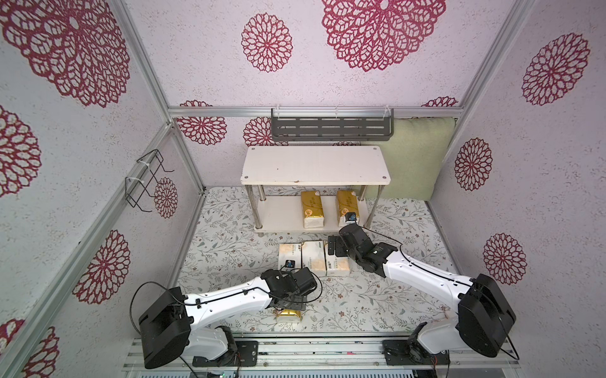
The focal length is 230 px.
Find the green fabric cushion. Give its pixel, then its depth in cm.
(415, 154), 99.9 cm
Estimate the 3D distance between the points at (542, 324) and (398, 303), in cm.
38.5
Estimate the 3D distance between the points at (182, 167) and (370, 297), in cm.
101.2
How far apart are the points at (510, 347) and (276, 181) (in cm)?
94.1
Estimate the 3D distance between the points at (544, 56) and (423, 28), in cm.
34.6
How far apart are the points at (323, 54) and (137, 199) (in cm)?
78.7
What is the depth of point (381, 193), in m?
0.84
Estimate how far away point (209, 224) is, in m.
1.09
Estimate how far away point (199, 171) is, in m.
1.21
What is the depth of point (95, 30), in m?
0.64
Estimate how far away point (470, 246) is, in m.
0.96
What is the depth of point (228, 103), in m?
0.94
